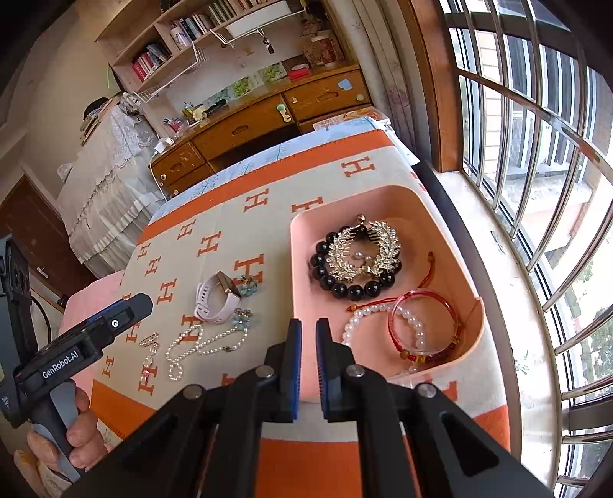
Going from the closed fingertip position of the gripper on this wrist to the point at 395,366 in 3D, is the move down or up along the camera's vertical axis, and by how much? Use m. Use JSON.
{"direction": "down", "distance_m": 0.043}

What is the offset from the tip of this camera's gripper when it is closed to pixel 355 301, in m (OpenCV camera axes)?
(0.041, -0.003, 0.073)

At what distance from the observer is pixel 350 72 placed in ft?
2.244

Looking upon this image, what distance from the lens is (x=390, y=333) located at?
6.43 inches

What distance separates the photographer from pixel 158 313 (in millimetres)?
317

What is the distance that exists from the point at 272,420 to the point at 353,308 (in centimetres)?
14.3

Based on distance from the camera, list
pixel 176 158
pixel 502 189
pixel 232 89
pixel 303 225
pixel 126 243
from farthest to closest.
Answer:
1. pixel 126 243
2. pixel 232 89
3. pixel 176 158
4. pixel 502 189
5. pixel 303 225

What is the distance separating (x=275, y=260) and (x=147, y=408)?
0.280 meters

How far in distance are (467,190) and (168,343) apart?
928mm

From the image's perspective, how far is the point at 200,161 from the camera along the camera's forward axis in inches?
40.34

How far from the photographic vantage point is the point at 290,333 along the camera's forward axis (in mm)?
104

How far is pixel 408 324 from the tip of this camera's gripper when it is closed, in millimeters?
95

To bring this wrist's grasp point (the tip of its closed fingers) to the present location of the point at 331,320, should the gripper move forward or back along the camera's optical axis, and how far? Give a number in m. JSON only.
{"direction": "forward", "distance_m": 0.075}

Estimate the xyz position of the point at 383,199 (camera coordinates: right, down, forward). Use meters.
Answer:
(0.079, -0.067, 0.229)

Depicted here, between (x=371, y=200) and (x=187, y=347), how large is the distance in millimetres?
277

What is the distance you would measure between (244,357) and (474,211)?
2.490 feet

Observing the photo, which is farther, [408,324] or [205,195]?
[205,195]

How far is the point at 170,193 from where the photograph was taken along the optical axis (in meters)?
1.155

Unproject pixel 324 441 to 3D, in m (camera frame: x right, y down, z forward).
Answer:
(0.013, 0.141, 0.146)

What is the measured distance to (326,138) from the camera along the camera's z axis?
43.0 centimetres

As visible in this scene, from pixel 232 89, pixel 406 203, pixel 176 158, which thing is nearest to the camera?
pixel 406 203

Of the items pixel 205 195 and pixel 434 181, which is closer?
pixel 205 195

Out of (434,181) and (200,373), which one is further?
(434,181)

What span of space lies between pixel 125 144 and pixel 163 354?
139.5cm

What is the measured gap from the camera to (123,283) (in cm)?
44.2

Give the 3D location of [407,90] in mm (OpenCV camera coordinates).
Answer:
(396, -684, 673)

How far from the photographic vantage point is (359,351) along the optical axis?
0.584ft
